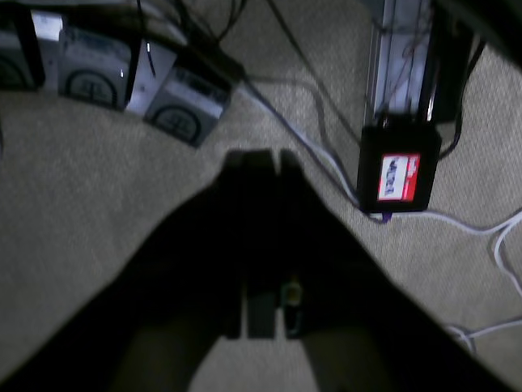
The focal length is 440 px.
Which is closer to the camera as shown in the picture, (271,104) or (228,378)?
(271,104)

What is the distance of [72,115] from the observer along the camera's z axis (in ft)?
2.192

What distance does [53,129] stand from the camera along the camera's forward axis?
0.682 m

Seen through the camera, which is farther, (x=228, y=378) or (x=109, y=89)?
(x=228, y=378)

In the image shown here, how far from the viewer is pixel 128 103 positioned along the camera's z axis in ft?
2.053

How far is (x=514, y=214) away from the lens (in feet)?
2.680

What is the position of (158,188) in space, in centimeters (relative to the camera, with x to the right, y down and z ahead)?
(-17.5, -1.4, 74.6)

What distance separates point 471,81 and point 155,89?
475 millimetres

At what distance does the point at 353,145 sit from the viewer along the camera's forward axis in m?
0.693

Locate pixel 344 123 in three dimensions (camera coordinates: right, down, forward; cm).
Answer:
(12.7, -11.1, 67.0)

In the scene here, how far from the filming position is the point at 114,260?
0.844m

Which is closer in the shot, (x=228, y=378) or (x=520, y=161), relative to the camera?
(x=520, y=161)

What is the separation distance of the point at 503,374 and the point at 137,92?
108.2 cm

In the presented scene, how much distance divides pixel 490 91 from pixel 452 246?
323 mm

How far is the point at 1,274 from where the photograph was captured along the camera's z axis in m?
0.876

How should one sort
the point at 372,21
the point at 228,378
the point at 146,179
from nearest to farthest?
the point at 372,21, the point at 146,179, the point at 228,378

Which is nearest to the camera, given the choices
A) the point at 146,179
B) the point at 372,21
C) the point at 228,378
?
the point at 372,21

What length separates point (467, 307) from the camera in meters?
0.973

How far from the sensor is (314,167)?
2.357 ft

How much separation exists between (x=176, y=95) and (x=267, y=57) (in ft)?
0.452

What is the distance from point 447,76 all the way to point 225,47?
295mm

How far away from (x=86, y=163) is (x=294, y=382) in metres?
0.712

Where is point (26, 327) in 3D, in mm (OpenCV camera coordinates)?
(-520, 291, 973)
